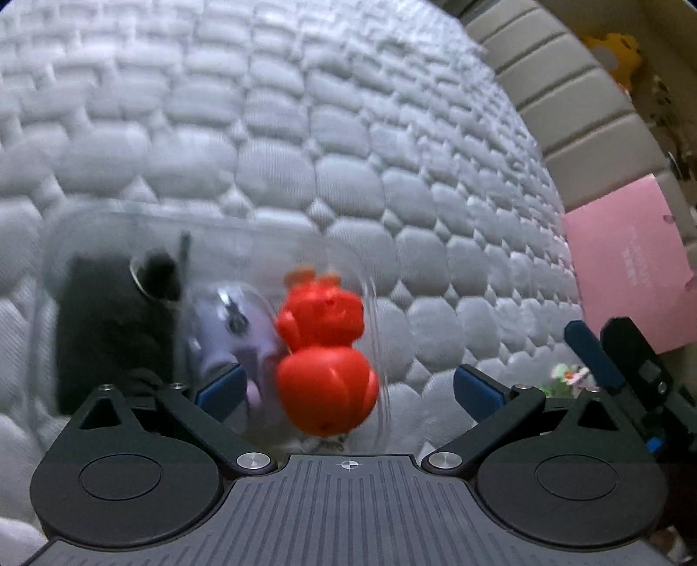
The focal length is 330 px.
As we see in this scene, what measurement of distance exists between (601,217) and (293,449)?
690 mm

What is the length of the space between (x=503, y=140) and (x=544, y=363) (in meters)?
0.431

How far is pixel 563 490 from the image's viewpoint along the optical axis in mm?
42

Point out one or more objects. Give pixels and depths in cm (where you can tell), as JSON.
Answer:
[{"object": "clear glass container", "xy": [79, 235]}, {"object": "black plush toy", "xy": [109, 322], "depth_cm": 10.5}, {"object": "padded beige headboard", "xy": [562, 100], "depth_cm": 67.3}, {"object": "pale purple toy", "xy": [235, 327], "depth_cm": 16.4}, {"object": "pink box", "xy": [632, 266]}]

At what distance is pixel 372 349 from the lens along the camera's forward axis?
0.248 metres

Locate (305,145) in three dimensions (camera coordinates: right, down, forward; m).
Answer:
(-0.040, -0.128, 0.276)

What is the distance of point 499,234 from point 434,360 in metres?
0.232

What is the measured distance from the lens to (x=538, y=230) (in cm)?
49.7

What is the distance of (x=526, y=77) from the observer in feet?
2.486

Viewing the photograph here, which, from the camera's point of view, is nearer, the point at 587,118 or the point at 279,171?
the point at 279,171

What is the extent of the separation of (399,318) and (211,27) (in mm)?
385

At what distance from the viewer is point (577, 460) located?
48 mm

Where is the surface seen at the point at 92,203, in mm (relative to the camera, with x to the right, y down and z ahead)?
(-171, -55, 162)

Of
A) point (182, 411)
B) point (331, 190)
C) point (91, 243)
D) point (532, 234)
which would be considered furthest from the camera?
point (532, 234)

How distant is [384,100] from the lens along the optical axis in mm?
369

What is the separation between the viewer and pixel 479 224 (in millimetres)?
387

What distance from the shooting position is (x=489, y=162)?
0.476 metres

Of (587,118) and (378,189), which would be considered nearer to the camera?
(378,189)
